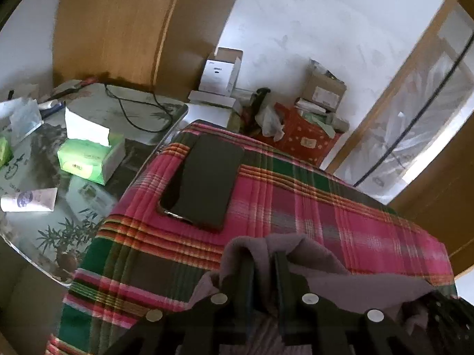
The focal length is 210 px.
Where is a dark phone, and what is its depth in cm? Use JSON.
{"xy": [206, 181], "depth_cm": 25.4}
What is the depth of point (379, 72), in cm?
87.6
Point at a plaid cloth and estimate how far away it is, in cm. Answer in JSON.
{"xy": [302, 201], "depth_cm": 31.7}
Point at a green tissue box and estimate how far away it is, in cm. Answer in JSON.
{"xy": [92, 158], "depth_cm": 27.8}
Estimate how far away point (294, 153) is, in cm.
104.5
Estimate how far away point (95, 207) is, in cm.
28.7
